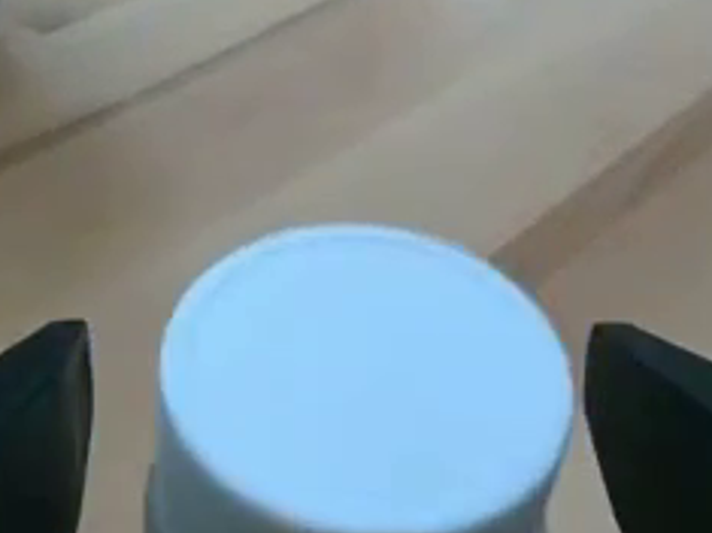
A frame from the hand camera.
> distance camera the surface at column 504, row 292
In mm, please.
Around 105 millimetres.
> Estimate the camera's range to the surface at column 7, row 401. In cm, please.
Around 8.1 centimetres.
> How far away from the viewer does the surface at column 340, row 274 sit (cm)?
Around 10.5 centimetres.
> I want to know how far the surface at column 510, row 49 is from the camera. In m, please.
Around 0.283 metres.
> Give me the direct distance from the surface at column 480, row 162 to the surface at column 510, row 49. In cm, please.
Around 5.3 centimetres.
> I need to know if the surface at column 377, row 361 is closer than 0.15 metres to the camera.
Yes.
